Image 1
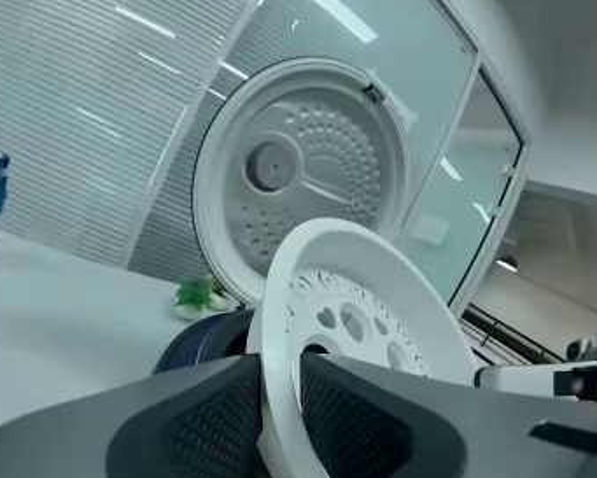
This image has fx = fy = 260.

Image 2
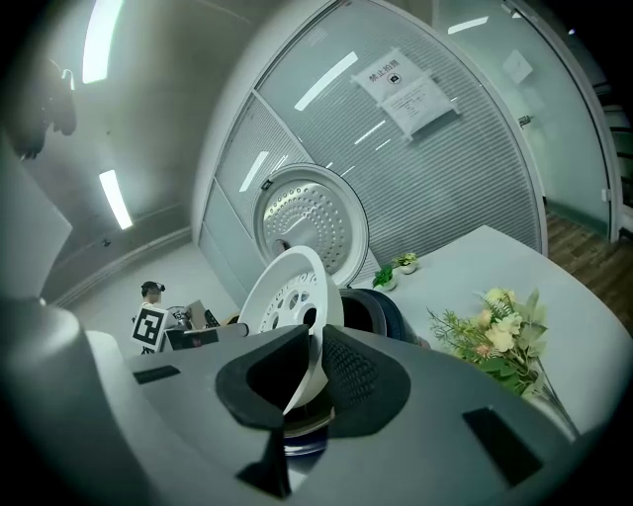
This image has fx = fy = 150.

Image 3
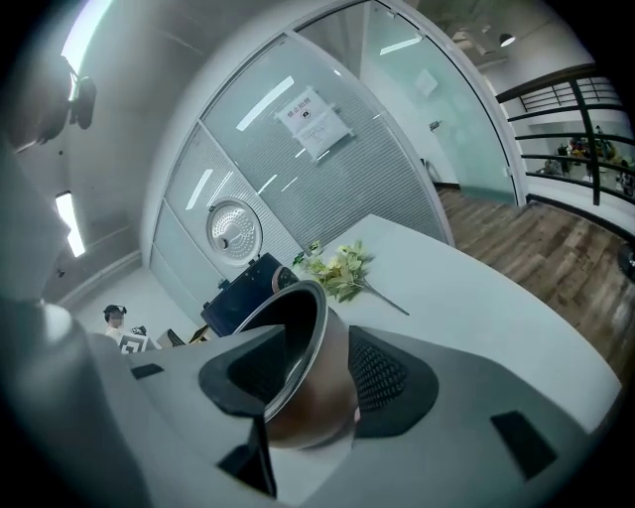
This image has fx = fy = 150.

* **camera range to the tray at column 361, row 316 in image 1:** 17.8 cm.
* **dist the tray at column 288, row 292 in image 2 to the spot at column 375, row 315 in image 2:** 12.0 cm.
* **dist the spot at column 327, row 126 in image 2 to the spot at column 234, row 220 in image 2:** 147.0 cm.
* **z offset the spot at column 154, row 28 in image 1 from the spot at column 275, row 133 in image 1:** 40.4 cm.
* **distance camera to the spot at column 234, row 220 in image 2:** 169.8 cm.
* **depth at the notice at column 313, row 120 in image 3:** 84.2 cm.
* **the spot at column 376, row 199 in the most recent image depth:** 101.7 cm.
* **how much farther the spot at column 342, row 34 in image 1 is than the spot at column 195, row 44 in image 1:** 18.8 cm.
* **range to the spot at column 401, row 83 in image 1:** 106.7 cm.
